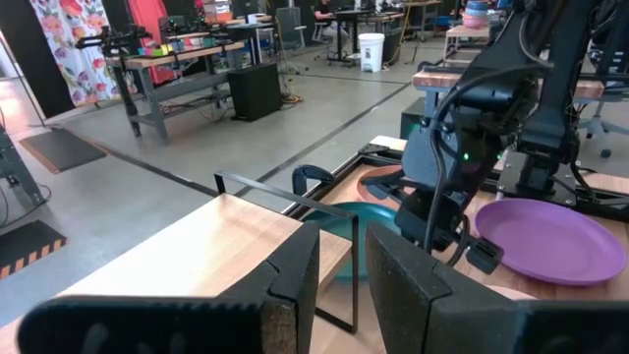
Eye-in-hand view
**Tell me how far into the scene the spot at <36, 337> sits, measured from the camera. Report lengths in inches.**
Around 1.4 inches.

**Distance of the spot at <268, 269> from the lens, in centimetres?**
I'd estimate 6.9 centimetres.

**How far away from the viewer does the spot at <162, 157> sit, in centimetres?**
It's about 309.9 centimetres away.

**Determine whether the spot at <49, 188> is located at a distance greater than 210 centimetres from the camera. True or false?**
True

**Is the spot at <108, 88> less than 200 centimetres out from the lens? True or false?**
False

